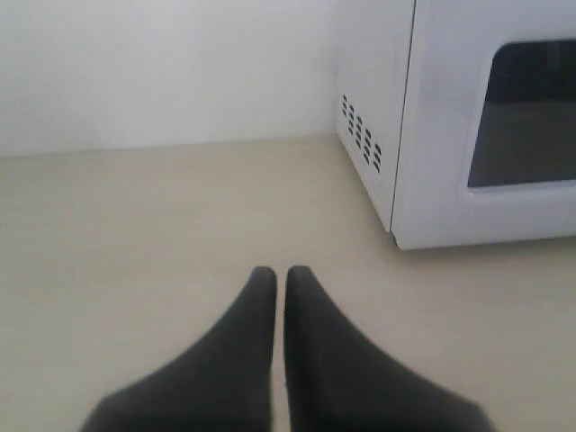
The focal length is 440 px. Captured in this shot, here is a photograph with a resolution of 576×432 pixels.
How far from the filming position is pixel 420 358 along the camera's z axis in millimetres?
323

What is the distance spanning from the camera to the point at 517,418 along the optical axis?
0.922 ft

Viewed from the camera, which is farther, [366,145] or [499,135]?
[366,145]

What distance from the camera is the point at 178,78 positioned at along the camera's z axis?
60.7 centimetres

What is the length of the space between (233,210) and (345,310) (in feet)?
0.637

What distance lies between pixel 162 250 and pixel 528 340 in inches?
12.98

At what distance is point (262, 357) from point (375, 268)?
13.70 inches

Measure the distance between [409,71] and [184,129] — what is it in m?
0.384

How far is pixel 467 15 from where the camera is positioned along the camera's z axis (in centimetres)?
30.7

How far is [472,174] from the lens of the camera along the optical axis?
37.6 cm

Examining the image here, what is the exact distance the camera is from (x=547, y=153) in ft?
1.220

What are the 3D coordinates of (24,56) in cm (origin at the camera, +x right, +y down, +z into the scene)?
(-33.5, -17.9, 57.3)

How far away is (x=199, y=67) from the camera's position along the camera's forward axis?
602 mm

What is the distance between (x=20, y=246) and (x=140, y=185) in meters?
0.150

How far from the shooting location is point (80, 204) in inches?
20.92

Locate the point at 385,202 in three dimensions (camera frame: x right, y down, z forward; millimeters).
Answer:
(96, 6, 429)

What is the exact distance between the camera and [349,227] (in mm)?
466

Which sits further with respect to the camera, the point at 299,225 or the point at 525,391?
the point at 299,225

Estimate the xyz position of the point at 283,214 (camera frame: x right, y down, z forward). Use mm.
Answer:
(-2, 21, 493)

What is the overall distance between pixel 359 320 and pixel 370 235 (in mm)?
117

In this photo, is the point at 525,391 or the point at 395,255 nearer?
the point at 525,391

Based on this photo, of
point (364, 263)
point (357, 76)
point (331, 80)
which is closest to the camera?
point (364, 263)

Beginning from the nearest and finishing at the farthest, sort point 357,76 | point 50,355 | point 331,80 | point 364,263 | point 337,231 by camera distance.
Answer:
point 50,355 < point 364,263 < point 337,231 < point 357,76 < point 331,80
